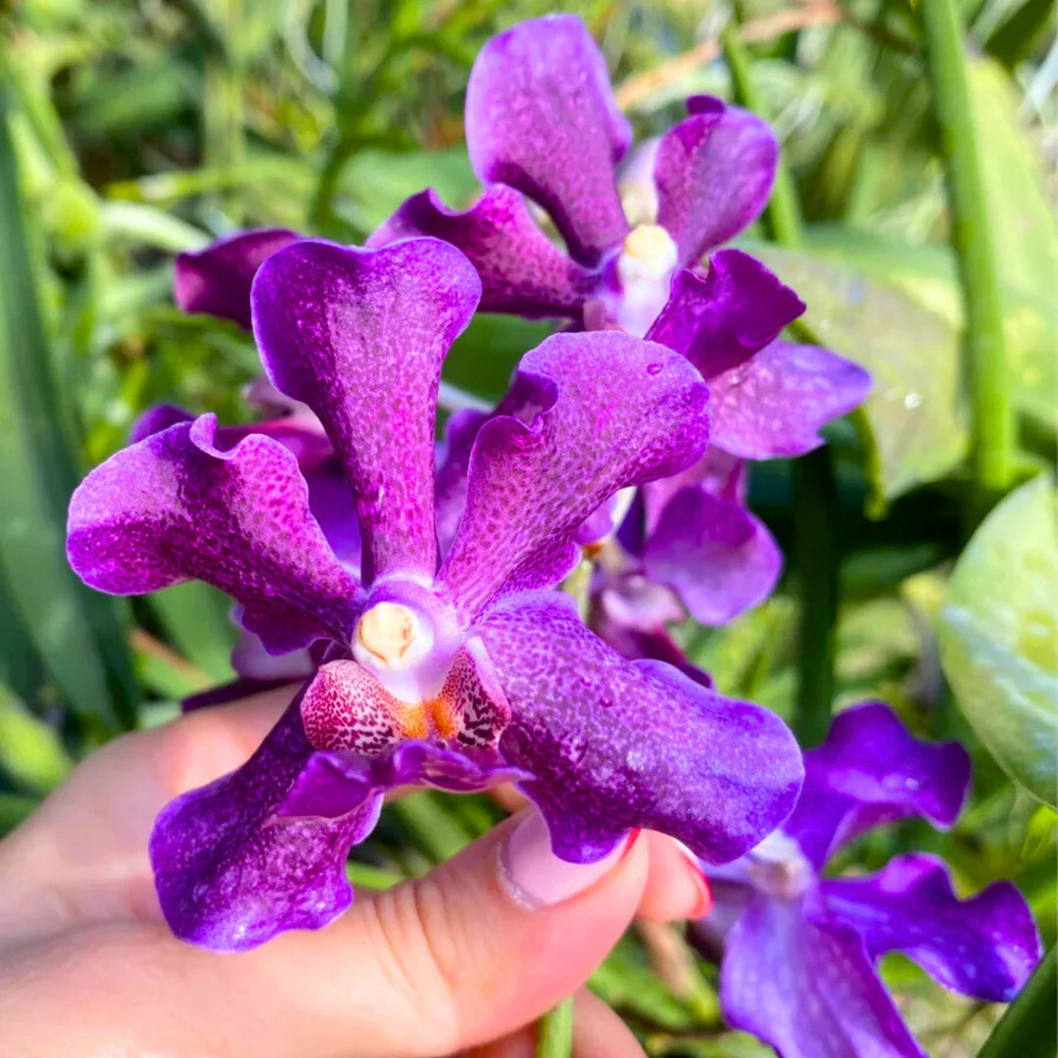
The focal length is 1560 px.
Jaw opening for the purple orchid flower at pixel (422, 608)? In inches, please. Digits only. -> 3.1
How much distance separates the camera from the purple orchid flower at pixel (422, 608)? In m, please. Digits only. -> 0.186
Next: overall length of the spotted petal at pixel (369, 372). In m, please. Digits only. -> 0.039
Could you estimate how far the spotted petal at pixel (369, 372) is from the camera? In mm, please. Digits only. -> 185
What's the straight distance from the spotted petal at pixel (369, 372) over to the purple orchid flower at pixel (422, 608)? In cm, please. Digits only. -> 2.9
